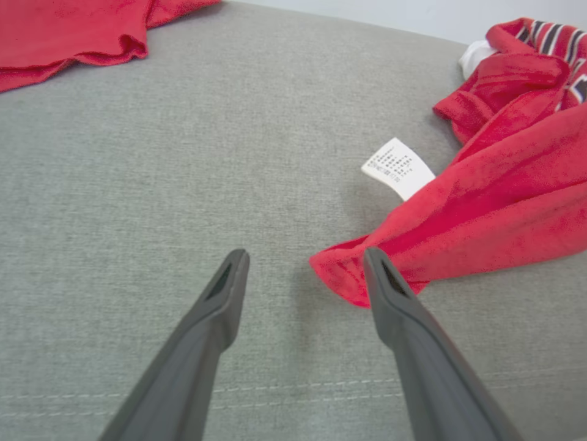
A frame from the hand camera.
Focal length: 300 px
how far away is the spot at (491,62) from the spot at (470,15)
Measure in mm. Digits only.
505
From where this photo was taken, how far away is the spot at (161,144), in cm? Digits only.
16.9
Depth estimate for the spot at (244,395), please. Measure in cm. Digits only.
11.8
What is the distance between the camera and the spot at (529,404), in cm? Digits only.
13.2
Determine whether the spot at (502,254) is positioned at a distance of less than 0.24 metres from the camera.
Yep
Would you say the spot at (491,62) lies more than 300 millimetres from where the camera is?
Nope
